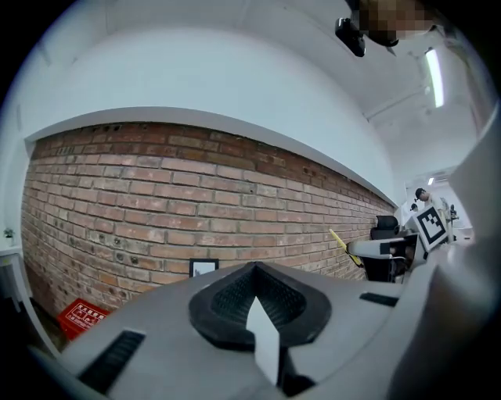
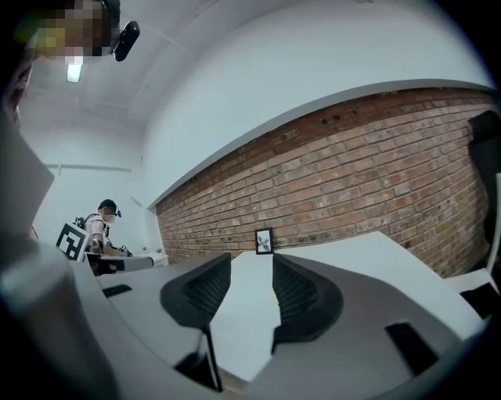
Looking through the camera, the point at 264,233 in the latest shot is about 67.4 cm away.
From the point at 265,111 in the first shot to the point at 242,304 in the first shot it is 61.1 cm.
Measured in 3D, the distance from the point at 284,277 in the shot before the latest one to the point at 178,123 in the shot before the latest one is 66.0 cm.
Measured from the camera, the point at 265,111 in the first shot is 44.4 cm away.
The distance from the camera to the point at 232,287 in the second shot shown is 38.5 cm.
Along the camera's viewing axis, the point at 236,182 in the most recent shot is 79.4 cm out.
